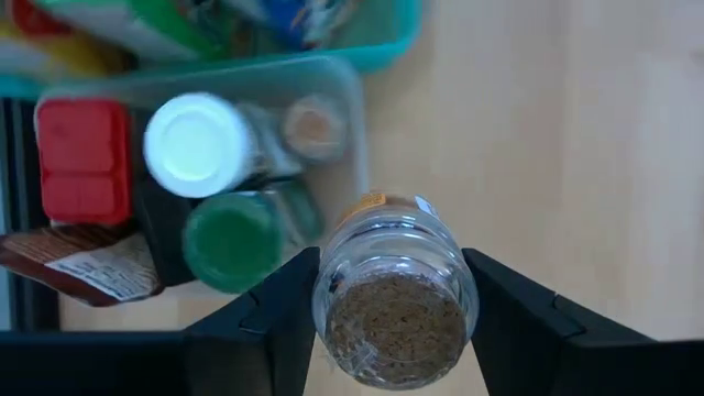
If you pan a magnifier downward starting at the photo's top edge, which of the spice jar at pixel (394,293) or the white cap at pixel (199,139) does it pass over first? The white cap.
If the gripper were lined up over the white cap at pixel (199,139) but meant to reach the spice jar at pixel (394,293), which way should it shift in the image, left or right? Right.
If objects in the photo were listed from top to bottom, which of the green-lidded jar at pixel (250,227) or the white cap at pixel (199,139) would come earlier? The white cap.
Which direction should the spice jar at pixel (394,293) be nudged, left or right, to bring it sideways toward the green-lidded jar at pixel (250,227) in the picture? Left.
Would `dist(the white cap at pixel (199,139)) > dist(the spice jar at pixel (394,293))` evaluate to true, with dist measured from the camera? Yes.
